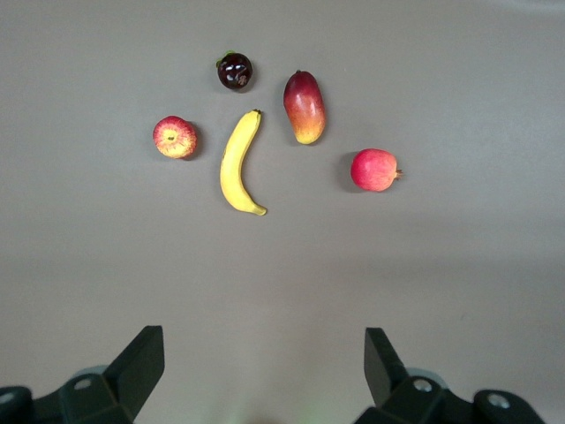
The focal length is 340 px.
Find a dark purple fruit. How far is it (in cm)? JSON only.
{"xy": [234, 68], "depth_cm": 58.1}
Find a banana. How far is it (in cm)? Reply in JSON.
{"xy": [236, 194], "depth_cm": 62.5}
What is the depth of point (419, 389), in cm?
10.2
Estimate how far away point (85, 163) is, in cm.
66.3
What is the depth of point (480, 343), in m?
0.67
